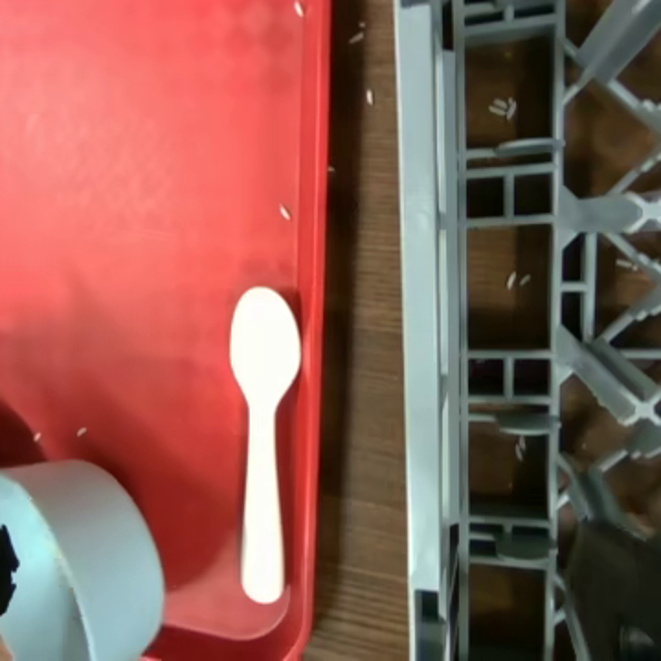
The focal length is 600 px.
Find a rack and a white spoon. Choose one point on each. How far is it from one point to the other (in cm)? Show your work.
Rack: pixel (588, 276), depth ≈ 22.2 cm
White spoon: pixel (263, 458), depth ≈ 27.9 cm
Difference across the image ≈ 14.8 cm
Depth difference = 27.9 − 22.2 = 5.7 cm
Total distance = √(difference across the image² + depth difference²) = √(14.8² + 5.7²) = 15.9 cm
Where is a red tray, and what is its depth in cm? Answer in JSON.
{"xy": [74, 184], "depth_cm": 29.4}
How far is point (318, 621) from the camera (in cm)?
29.7
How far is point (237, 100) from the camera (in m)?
0.26
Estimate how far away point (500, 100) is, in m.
0.23
